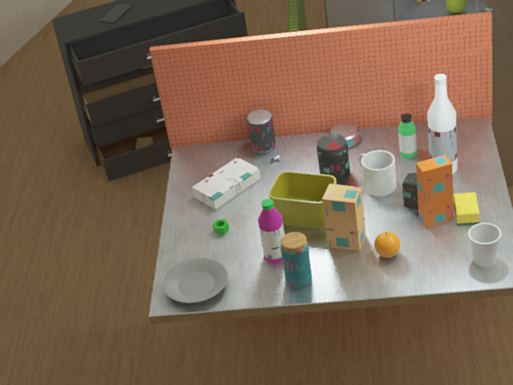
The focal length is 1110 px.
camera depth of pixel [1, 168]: 4.74 m
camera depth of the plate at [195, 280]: 2.87 m
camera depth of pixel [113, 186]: 4.53 m
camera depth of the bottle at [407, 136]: 3.14 m
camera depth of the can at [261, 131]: 3.24 m
